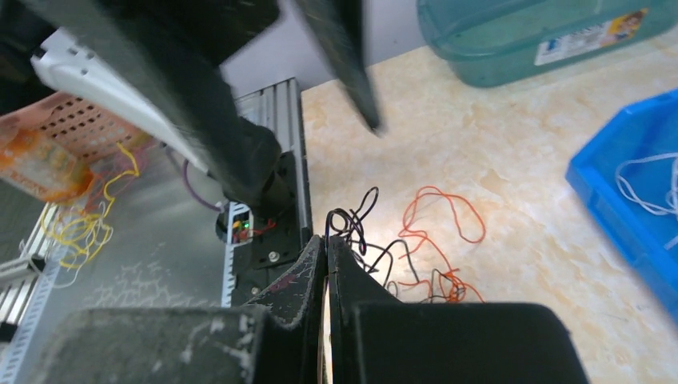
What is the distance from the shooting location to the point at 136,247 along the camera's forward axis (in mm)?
569

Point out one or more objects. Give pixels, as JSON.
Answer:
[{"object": "black cable", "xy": [350, 220]}]

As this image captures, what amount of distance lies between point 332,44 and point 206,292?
451 millimetres

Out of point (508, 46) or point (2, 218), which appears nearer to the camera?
point (508, 46)

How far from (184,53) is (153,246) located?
51.5 centimetres

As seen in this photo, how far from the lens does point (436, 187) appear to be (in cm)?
45.5

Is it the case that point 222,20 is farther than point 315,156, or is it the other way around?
point 315,156

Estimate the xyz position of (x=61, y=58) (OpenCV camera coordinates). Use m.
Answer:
(-0.276, -0.135, 0.339)

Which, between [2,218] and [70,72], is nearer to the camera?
[70,72]

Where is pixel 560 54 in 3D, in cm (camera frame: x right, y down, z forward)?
(30.0, -19.0, 46.5)

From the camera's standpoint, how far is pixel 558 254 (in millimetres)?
361

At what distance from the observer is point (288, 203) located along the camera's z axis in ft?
1.657

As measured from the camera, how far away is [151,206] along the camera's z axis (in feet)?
2.025

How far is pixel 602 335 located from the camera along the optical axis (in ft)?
1.020

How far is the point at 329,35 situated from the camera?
0.101 metres

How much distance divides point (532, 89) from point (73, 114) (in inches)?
31.81

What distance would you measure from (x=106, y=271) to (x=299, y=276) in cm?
60.0

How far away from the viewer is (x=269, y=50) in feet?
2.177
